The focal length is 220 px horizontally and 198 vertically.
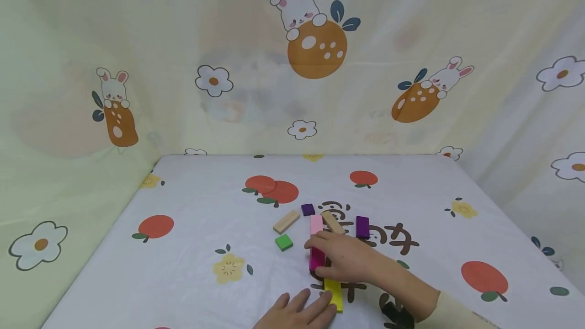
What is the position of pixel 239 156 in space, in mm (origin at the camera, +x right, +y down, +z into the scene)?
(-154, -31, 793)

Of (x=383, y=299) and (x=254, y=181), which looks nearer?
(x=383, y=299)

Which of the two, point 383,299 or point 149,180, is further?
point 149,180

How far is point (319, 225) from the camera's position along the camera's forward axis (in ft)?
1.787

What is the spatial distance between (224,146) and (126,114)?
11.02 inches

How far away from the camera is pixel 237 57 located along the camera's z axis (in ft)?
1.699

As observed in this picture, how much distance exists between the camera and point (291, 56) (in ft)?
1.703

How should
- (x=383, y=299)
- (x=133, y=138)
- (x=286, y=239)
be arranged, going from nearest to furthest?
(x=383, y=299) < (x=286, y=239) < (x=133, y=138)

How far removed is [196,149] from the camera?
766 mm

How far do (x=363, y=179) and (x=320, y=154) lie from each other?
0.181 m

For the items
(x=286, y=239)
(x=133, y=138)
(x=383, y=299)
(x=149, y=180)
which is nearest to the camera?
(x=383, y=299)

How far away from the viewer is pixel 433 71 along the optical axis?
573mm

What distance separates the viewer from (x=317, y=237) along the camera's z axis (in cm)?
43.5

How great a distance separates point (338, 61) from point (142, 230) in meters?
0.648

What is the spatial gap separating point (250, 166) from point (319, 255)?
1.315 ft

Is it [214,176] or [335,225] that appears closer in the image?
[335,225]

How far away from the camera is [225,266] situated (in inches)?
18.76

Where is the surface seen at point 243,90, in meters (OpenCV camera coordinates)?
(-0.103, -0.213, 0.581)

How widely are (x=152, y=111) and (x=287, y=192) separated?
45.7 centimetres

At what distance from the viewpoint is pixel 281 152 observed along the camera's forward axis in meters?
0.773

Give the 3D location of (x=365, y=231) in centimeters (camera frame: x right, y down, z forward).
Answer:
(19.3, 17.6, 52.9)

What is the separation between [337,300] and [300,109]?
502mm

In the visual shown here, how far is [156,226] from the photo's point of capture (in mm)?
555
